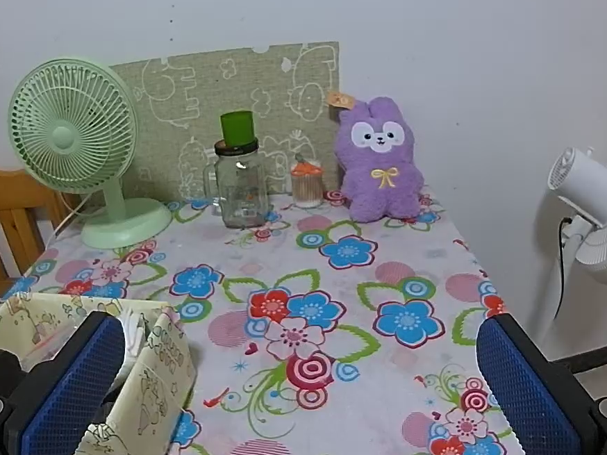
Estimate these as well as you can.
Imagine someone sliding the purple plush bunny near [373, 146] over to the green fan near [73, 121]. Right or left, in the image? Left
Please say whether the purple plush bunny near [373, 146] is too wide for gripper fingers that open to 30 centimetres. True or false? False
